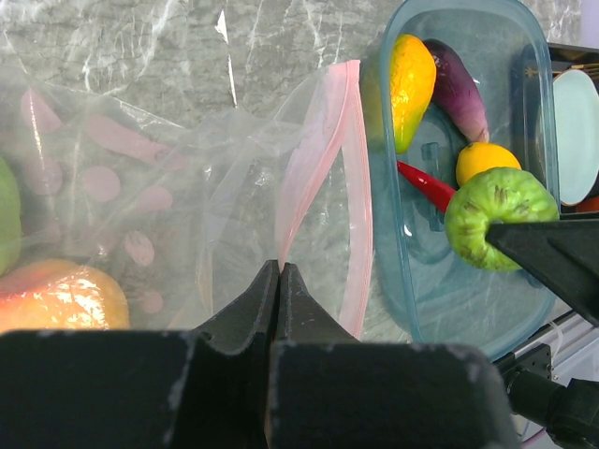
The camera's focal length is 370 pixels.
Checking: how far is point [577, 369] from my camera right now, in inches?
Around 25.5 in.
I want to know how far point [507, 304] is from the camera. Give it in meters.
Around 0.529 m.
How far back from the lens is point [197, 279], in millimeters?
Around 309 mm.
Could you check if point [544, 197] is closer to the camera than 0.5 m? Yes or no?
Yes.
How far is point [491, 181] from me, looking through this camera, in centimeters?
Around 25.4 cm.
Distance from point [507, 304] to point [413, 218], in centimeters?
Around 23.6 cm.
